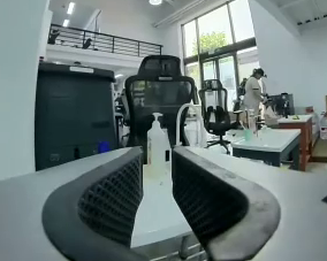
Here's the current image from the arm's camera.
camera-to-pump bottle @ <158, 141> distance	0.85 m
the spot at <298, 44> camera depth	3.68 m
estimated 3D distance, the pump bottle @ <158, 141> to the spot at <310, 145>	3.09 m
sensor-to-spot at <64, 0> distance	4.39 m
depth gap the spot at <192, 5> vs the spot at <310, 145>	2.71 m
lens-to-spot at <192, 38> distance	6.39 m
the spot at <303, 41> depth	3.58 m
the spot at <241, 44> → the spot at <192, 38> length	2.17 m
